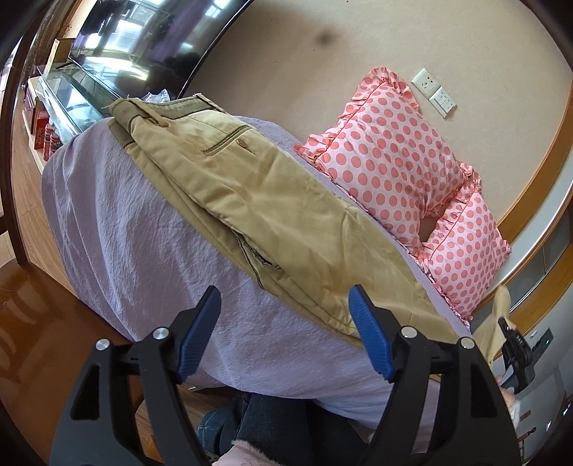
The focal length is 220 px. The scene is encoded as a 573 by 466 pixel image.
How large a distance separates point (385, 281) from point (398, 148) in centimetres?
42.3

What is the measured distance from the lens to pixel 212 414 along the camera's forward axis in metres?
0.388

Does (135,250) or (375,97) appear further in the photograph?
(375,97)

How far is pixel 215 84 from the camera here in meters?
0.651

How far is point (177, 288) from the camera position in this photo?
0.182 meters

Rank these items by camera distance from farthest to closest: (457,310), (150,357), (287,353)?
(457,310) → (287,353) → (150,357)

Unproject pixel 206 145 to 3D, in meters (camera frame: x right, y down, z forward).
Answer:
(-0.071, -0.080, 0.179)

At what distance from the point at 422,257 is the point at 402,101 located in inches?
19.35

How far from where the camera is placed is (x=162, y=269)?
0.561 ft

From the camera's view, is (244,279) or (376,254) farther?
(376,254)

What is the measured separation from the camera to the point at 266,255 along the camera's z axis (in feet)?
0.448

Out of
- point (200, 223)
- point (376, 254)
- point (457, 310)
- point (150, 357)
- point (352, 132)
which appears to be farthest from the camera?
point (457, 310)

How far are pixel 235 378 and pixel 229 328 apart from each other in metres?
0.128

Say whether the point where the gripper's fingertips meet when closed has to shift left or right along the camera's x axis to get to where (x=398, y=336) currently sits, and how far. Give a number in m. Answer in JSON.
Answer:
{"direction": "right", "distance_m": 0.043}

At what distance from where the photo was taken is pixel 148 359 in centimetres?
5.5

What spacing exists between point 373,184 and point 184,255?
0.482 m

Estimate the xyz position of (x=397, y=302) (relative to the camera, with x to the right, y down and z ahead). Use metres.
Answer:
(0.157, 0.095, 0.272)

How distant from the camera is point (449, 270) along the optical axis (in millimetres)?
562

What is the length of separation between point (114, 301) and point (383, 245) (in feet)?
1.319

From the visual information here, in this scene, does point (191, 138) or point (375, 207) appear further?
point (375, 207)

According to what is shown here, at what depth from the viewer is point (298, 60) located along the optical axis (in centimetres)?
56.7

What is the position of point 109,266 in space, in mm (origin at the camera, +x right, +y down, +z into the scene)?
(-181, 33, 171)

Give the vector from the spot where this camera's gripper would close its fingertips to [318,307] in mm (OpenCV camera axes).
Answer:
(23, 16, 17)

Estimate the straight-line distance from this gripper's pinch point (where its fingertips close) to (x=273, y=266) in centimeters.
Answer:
1.9

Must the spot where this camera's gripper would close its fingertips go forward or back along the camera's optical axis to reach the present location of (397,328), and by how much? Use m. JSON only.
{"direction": "back", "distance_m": 0.054}

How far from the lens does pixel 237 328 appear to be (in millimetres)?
189

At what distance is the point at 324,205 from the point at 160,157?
0.187 meters
